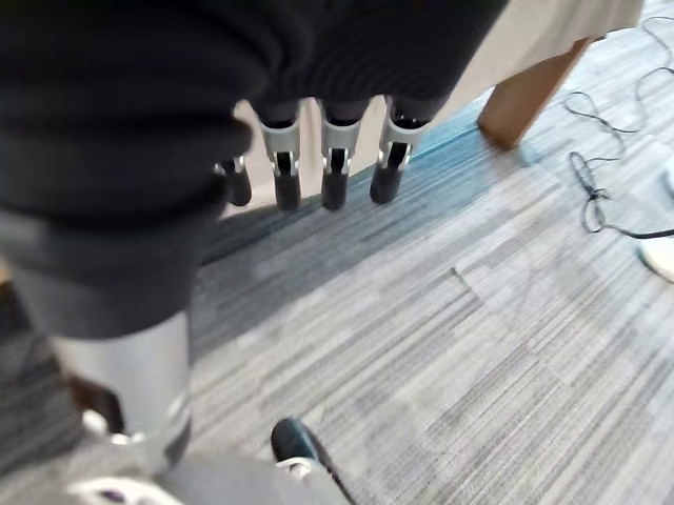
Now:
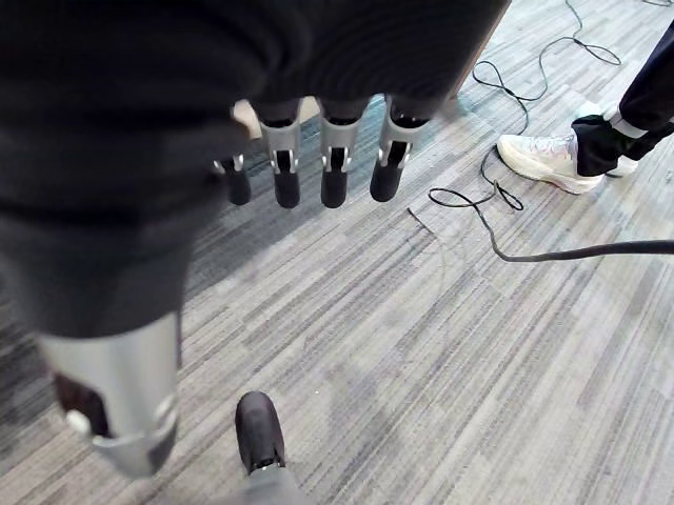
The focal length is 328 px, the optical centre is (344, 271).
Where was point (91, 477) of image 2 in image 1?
out of view
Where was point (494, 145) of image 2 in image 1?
moved
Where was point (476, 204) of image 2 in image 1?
moved
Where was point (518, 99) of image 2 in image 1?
on the gripper
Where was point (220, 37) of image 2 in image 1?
on the gripper
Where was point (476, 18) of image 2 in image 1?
on the gripper
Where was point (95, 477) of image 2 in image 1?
out of view
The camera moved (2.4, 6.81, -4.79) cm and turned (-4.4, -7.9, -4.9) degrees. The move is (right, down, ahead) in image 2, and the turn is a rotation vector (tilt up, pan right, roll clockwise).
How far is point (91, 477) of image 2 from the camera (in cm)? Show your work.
In image 1: out of view, so can't triangulate
Depth ~ 59.9 cm
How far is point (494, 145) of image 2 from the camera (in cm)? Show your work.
In image 1: it moved, so can't triangulate
Depth ~ 6.5 cm
